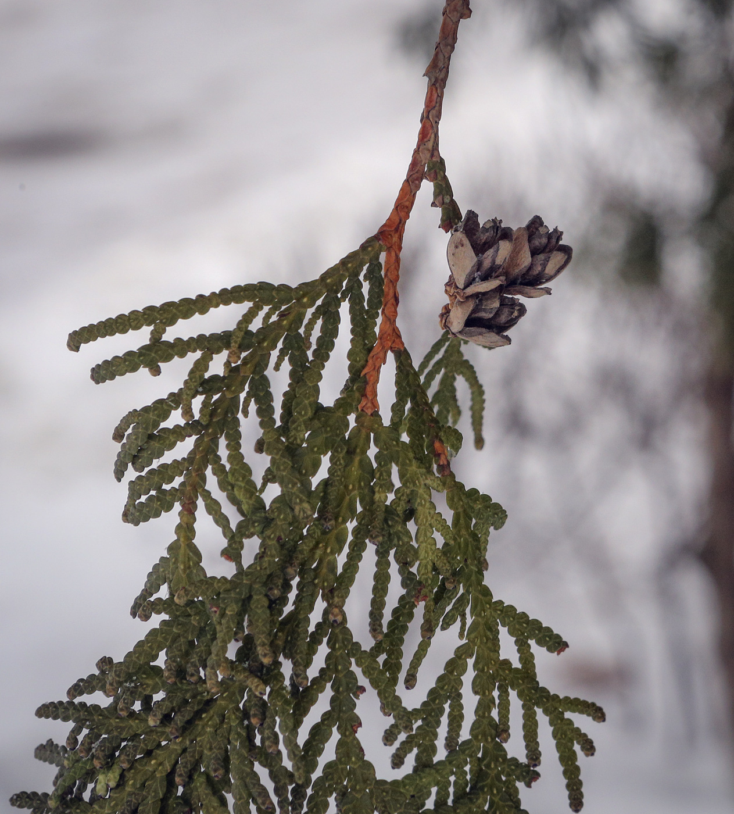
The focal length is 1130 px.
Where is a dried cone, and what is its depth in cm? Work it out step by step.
Location: (497, 276)
Edges: (450, 333), (541, 217)
Span in the image = sqrt((541 - 450)**2 + (333 - 217)**2) = 147 px
Physical span ~ 1.2 cm
Distance = focal length * physical span / span in the image = 1130 * 1.2 / 147 = 9.2 cm
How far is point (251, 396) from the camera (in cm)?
9.3
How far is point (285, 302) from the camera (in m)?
0.096
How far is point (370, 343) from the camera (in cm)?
9.8
